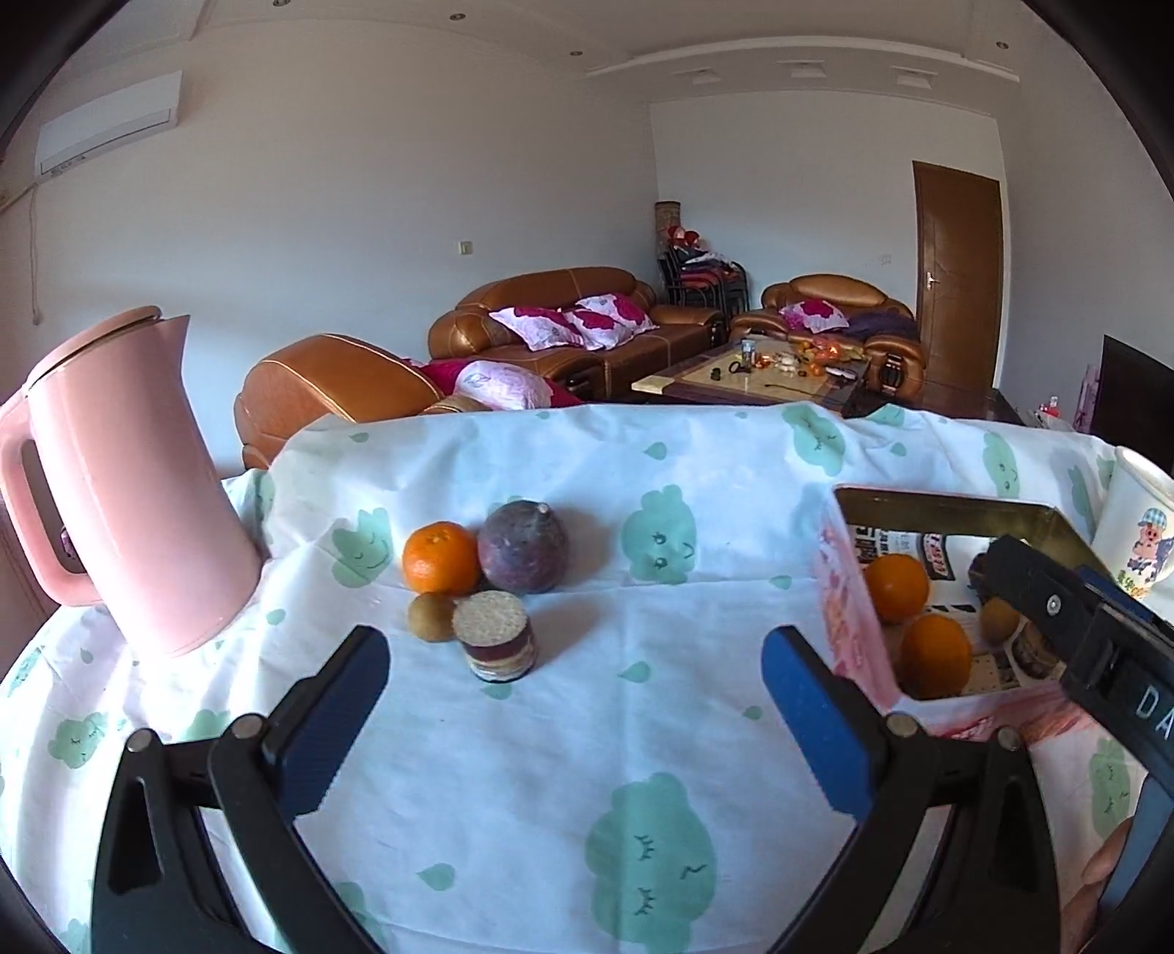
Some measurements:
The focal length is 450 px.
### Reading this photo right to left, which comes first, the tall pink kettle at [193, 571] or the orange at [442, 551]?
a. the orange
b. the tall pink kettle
a

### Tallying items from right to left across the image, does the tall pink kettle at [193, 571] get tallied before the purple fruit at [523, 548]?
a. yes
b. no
b

